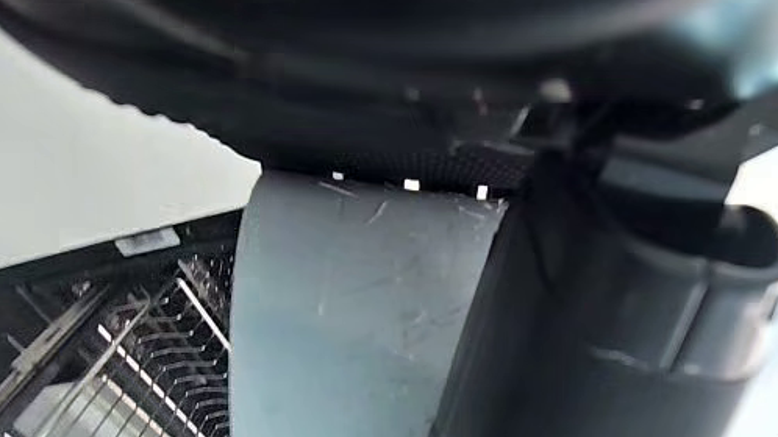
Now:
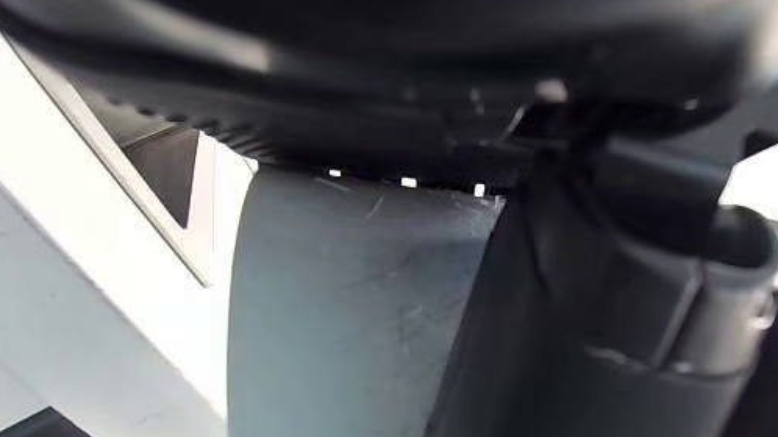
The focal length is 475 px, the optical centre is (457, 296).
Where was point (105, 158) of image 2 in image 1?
hidden
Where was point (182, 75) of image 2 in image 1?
on the gripper
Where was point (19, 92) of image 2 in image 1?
hidden
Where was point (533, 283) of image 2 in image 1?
on the gripper
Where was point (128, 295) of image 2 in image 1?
hidden
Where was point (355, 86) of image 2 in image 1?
on the gripper
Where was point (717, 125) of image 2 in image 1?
on the gripper
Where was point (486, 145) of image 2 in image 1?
on the gripper
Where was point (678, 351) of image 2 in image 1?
on the gripper
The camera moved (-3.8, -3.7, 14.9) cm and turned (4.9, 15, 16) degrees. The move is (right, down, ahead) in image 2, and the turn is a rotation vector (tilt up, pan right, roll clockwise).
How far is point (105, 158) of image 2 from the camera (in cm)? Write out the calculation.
In image 1: hidden, so can't triangulate
Depth ≈ 20.2 cm
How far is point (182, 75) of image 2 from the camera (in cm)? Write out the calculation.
In image 1: it moves with the camera, so can't triangulate
Depth ≈ 4.9 cm
